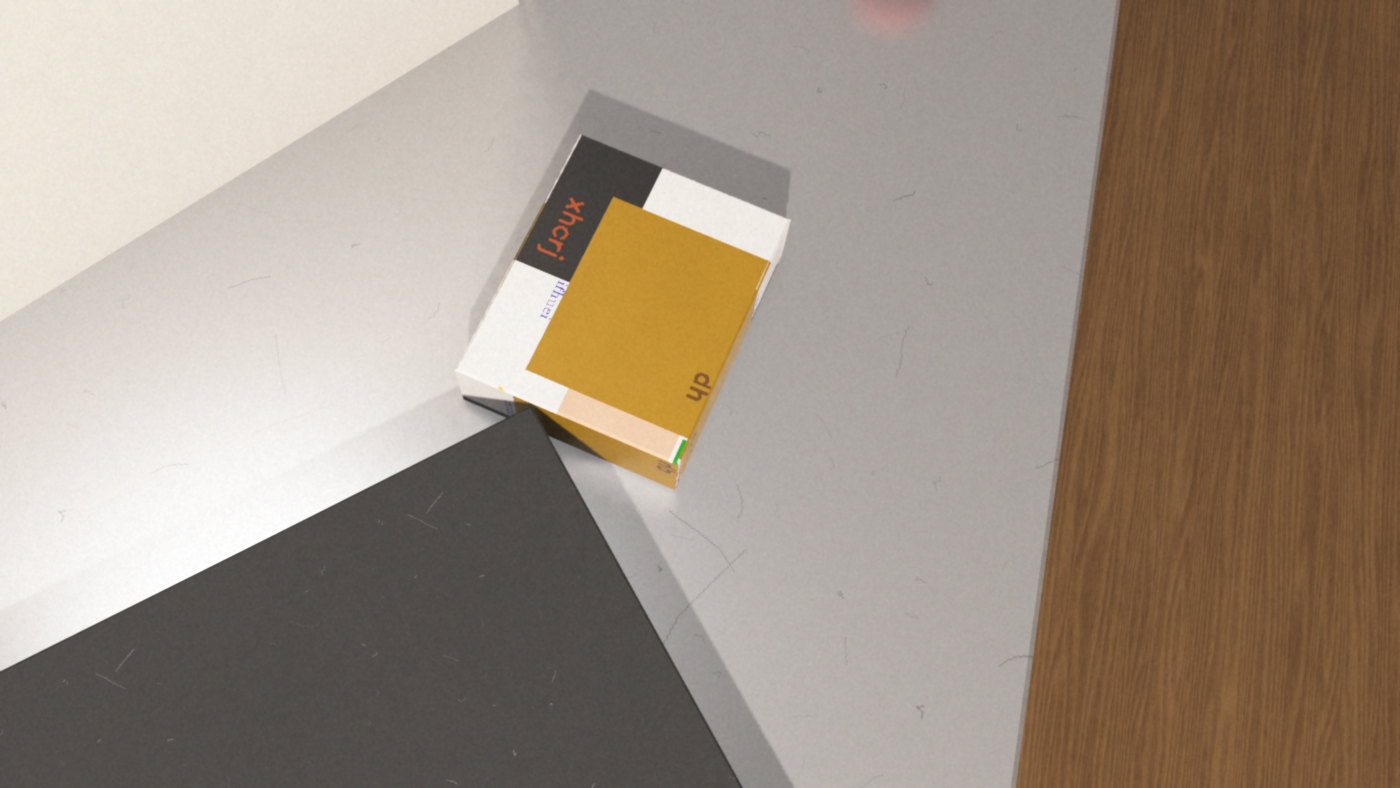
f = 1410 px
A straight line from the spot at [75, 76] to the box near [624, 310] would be 17.0 cm long.
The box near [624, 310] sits 44.1 cm from the camera.
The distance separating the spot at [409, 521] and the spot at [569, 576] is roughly 5.0 cm.
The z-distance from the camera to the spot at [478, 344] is 43.4 cm.
